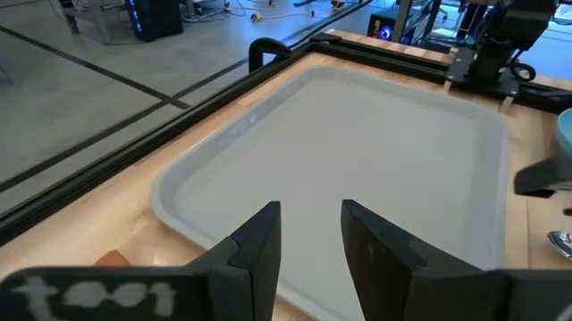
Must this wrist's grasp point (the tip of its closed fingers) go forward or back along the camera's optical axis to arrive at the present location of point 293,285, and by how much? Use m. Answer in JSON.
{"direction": "forward", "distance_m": 0.151}

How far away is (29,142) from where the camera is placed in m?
1.73

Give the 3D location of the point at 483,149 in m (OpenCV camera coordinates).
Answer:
(0.290, -0.021, 0.424)

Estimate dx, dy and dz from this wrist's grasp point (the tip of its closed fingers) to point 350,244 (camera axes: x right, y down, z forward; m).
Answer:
(0.010, 0.007, -0.016)

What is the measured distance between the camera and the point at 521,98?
0.53m

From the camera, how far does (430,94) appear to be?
512 millimetres

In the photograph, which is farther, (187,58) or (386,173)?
(187,58)

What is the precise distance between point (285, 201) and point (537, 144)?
41.2 centimetres

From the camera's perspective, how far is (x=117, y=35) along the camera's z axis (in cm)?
318.9

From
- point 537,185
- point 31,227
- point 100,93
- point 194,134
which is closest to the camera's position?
point 537,185

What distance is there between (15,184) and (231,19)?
3136 mm

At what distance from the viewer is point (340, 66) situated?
64.3cm

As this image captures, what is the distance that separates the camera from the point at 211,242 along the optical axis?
0.27 metres

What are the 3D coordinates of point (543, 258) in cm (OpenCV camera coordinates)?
(26.1, 9.7, 29.2)

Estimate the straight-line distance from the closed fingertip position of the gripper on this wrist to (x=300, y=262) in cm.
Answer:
18.7

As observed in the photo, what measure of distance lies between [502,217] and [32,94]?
9.498ft

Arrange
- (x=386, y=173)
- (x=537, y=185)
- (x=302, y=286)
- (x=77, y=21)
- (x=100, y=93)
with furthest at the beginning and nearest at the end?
(x=77, y=21), (x=100, y=93), (x=386, y=173), (x=302, y=286), (x=537, y=185)

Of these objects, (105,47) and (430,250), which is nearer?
(430,250)

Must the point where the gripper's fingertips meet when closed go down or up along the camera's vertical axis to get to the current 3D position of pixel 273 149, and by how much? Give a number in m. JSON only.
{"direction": "up", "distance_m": 0.039}

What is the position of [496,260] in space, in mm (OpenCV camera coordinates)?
(195, 91, 268)

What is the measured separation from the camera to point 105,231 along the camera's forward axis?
296 mm

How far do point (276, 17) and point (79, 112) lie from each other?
9.222 ft

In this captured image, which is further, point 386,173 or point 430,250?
point 386,173

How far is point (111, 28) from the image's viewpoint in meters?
3.19

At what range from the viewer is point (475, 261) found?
285 mm

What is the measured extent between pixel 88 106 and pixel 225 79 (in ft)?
3.40

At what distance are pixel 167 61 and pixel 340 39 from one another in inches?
96.48
